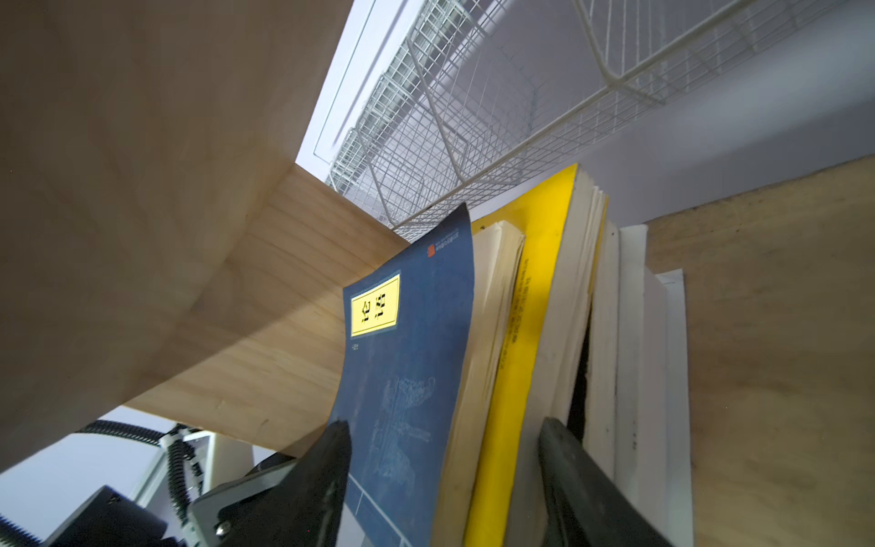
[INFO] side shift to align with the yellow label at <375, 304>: 4.0 cm to the left.
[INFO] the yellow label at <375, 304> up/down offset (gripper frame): 2.3 cm down.
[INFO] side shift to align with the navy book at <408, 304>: 1.5 cm to the left.
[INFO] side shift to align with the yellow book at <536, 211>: 4.1 cm to the right.
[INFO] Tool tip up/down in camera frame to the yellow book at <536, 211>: Up.
